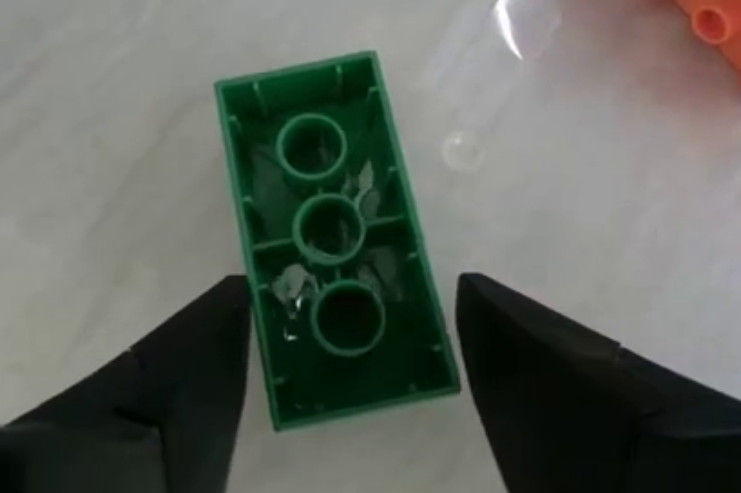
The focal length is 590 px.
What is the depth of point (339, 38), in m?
0.138
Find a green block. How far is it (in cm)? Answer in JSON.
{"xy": [348, 318], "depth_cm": 10.5}
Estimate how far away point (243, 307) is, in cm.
9.4
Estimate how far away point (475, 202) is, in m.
0.126
